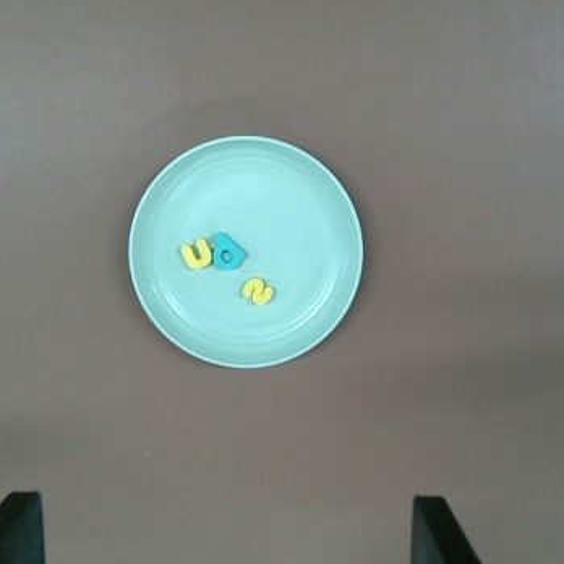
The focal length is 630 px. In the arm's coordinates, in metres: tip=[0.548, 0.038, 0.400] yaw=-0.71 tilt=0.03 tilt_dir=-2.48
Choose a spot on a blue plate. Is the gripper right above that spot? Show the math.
Blue plate: at (250, 188)
Where the gripper would land: (261, 282)
Offset right in the image ≈ -0.008 m
Offset up in the image ≈ 0.081 m
Image right, in the arm's axes = (cos(yaw), sin(yaw)) = (cos(-0.71), sin(-0.71)) = (0.758, -0.652)
Image up, in the arm's axes = (-sin(yaw), cos(yaw)) = (0.652, 0.758)
Move = offset right · image right + offset up · image up = -0.008 · (0.758, -0.652) + 0.081 · (0.652, 0.758) = (0.047, 0.067) m
Goal = tip + move = (0.548, 0.038) + (0.047, 0.067) = (0.595, 0.105) m
Distance to move = √(0.047² + 0.067²) = 0.082 m
Lined up (within 0.02 m)? 0.082 ≥ 0.02, so no
